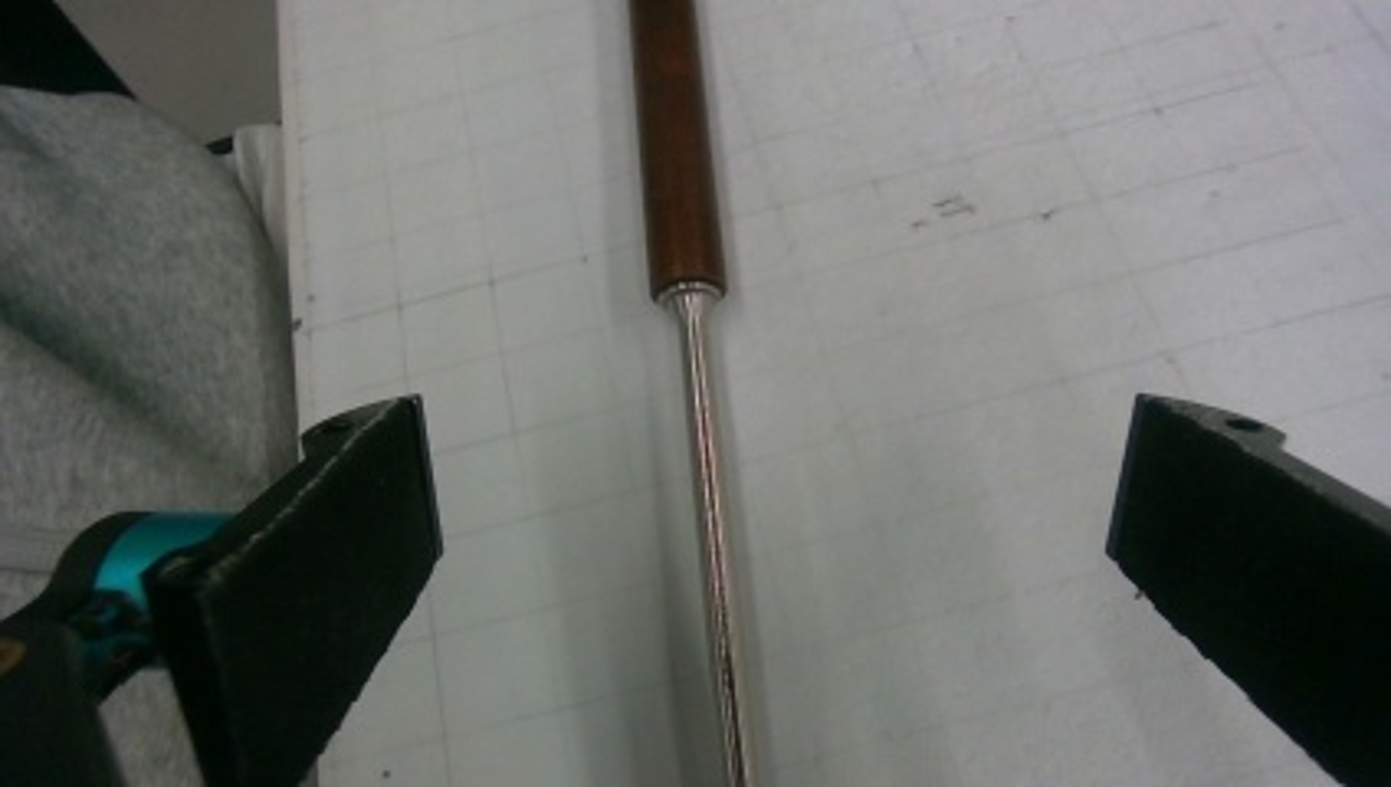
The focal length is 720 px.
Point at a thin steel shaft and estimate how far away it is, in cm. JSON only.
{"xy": [693, 300], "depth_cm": 15.7}
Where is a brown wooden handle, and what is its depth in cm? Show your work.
Location: (684, 247)
Endpoints: (640, 149), (708, 142)
Size in pixels = sqrt((708 - 640)^2 + (149 - 142)^2) = 68 px
Real size ≈ 1.6 cm
Depth = focal length * real size / size in pixels = 720 * 1.6 / 68 = 16.9 cm
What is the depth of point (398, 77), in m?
0.198
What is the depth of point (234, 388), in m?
0.225
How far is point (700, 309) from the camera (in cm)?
15.7
